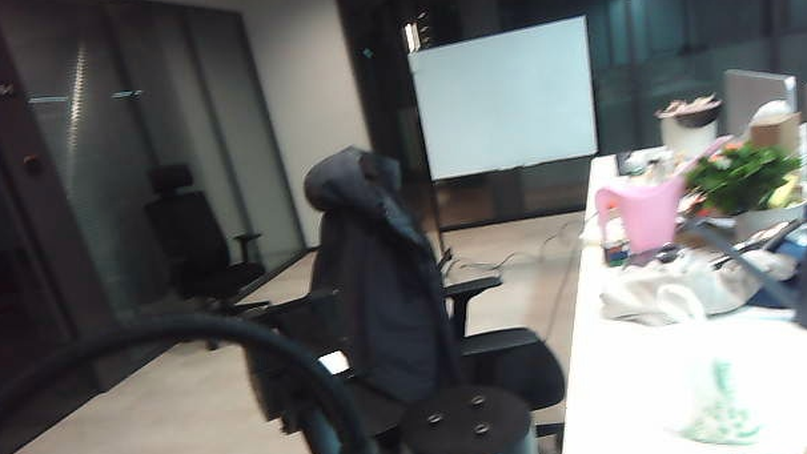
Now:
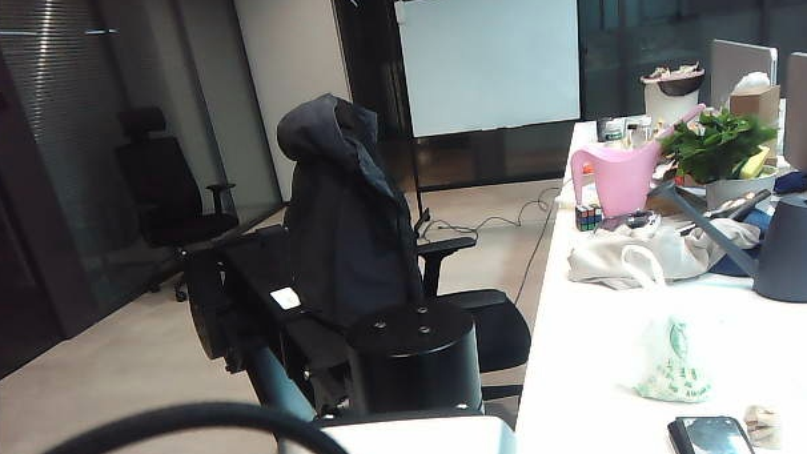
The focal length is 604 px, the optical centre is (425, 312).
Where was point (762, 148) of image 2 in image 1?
[788, 179]
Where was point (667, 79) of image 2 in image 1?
[684, 112]
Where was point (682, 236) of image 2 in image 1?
[715, 269]
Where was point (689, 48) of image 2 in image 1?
[700, 78]
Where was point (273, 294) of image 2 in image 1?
[324, 358]
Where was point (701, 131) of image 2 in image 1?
[724, 164]
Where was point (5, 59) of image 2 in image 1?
[39, 125]
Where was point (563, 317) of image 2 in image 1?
[601, 358]
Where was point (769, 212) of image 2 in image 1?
[801, 242]
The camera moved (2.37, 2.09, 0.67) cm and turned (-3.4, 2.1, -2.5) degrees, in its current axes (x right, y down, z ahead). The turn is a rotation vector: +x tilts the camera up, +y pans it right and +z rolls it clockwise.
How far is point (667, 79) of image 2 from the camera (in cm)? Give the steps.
Match in image 1: (684, 112)
Lens distortion: small
Without the rotation = (684, 112) rotated by (3.4, -2.1, 2.5) degrees = (673, 86)
Shift in y = 86 - 79 = 7 px, too small to triangulate
Depth ≈ 244.4 cm
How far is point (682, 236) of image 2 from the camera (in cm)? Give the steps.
Match in image 1: (715, 269)
Lens distortion: small
Without the rotation = (715, 269) rotated by (3.4, -2.1, 2.5) degrees = (692, 246)
Shift in x = 692 - 682 = 10 px
Pixels from centre = 692 - 425 = 267 px
Depth = (focal length · move right - pixels from centre · move ahead) / shift = (604 · 2.37 - 267 · 0.67) / 10 = (1431.48 - 178.89) / 10 = 1252.59 / 10 = 125.3 cm
